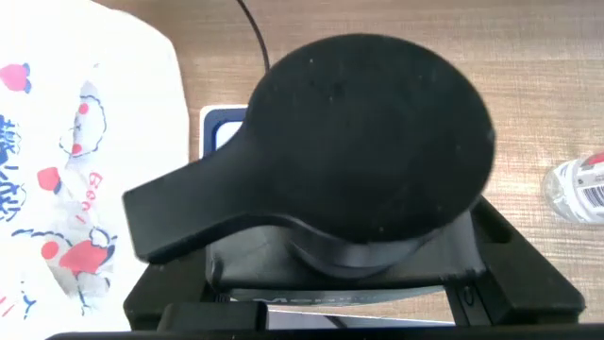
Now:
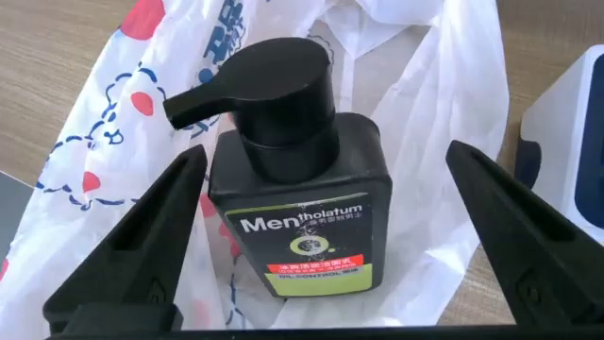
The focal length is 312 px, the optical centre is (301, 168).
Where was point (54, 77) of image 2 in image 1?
out of view
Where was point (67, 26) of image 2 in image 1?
out of view
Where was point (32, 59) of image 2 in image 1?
out of view
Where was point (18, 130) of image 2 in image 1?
out of view
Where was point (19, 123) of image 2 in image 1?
out of view
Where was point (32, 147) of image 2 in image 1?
out of view
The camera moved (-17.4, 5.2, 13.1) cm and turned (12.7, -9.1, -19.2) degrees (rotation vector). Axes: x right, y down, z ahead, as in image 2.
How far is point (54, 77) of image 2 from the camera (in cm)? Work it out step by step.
In image 1: out of view, so can't triangulate
Depth by eye ≈ 29.8 cm
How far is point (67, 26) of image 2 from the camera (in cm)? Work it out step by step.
In image 1: out of view, so can't triangulate
Depth by eye ≈ 33.3 cm
